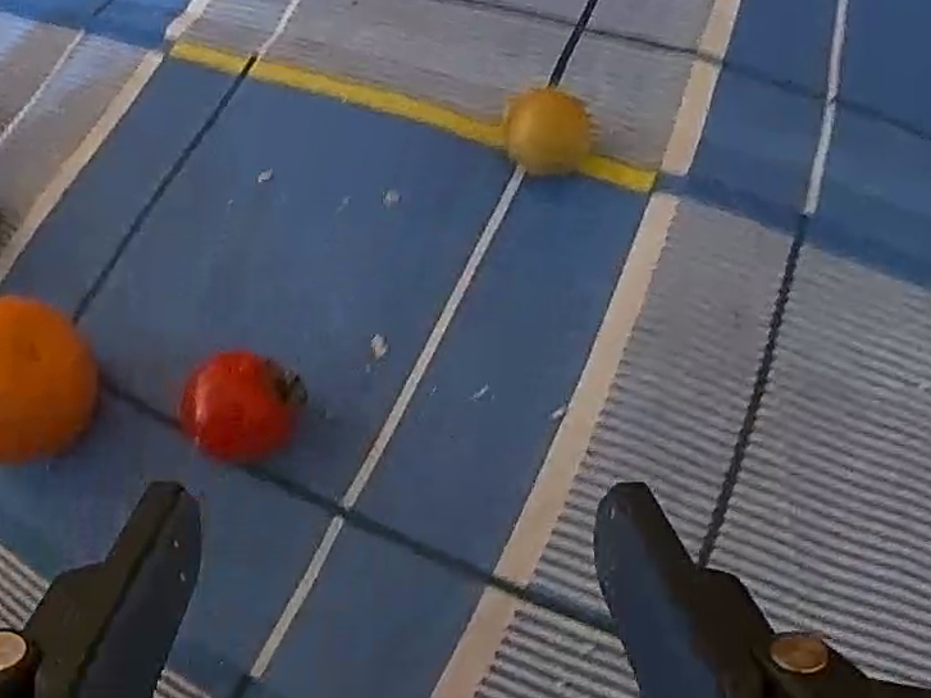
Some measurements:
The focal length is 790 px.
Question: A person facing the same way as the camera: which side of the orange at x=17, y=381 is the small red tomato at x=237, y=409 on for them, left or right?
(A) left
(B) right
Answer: B

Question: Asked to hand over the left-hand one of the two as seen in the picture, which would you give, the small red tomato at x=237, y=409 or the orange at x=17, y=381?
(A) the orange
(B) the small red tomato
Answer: A

